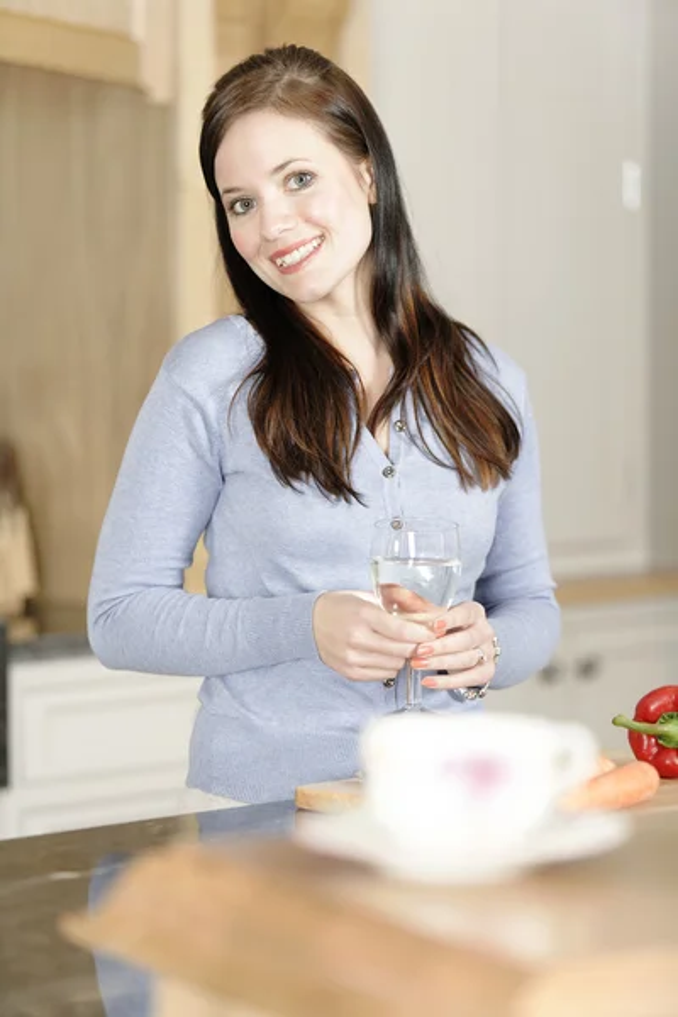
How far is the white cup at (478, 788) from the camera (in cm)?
137.2
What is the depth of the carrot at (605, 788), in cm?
174.1
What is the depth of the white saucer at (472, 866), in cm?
142.7
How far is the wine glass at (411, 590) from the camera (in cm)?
208.0
